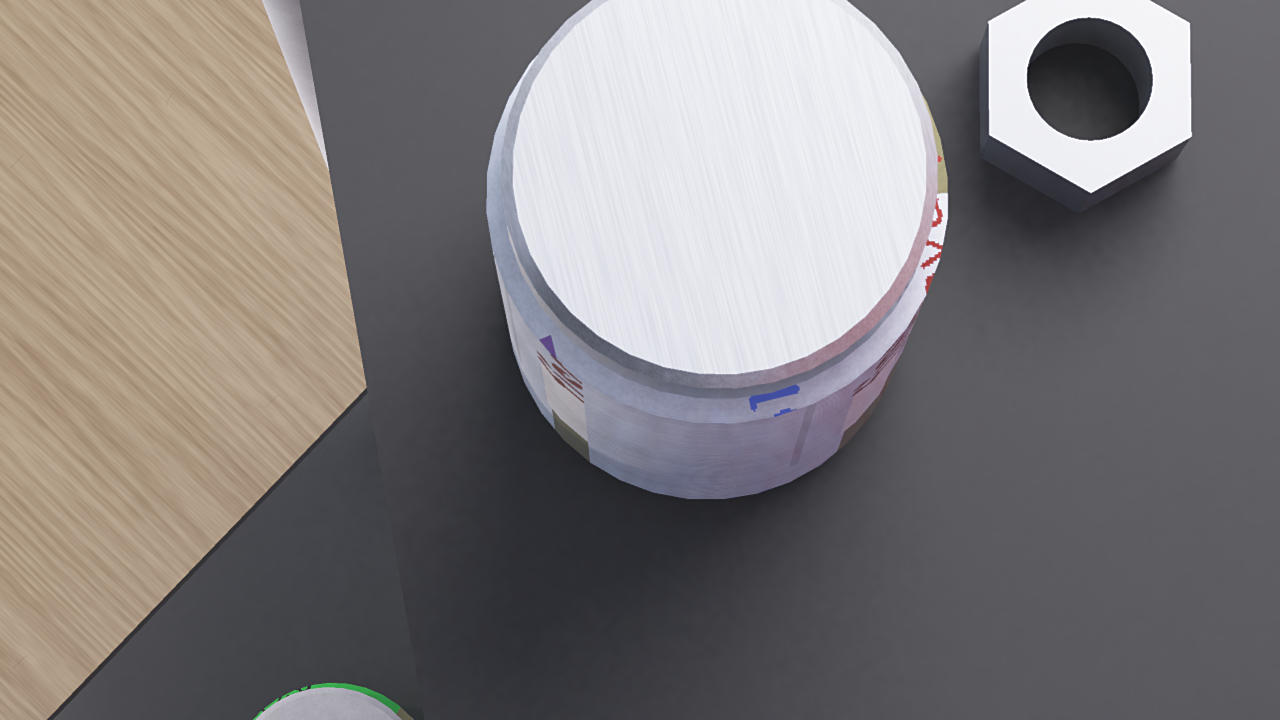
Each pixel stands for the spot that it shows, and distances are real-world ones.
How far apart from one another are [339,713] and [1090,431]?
516 millimetres

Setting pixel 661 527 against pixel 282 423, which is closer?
pixel 661 527

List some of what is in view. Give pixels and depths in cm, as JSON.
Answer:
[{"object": "nut", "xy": [1059, 155], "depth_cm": 71.5}]

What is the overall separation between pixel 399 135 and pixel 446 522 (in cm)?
7.7

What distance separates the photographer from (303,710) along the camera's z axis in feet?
3.932

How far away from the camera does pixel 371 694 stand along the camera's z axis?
121.8cm

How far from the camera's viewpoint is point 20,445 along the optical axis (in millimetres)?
1971

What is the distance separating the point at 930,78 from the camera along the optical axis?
2.421 ft

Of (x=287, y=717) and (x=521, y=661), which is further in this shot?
(x=287, y=717)

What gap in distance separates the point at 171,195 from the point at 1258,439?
1.322 metres

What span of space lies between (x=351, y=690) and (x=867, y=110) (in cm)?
62.6

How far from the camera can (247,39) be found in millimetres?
2006

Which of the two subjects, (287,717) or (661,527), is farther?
(287,717)

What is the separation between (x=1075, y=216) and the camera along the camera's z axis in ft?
2.407

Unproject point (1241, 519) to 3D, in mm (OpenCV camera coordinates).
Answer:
(116, 31, 724)

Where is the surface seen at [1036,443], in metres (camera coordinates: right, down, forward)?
(0.077, 0.016, 0.726)

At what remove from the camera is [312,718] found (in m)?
1.198

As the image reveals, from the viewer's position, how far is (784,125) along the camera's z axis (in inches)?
23.87
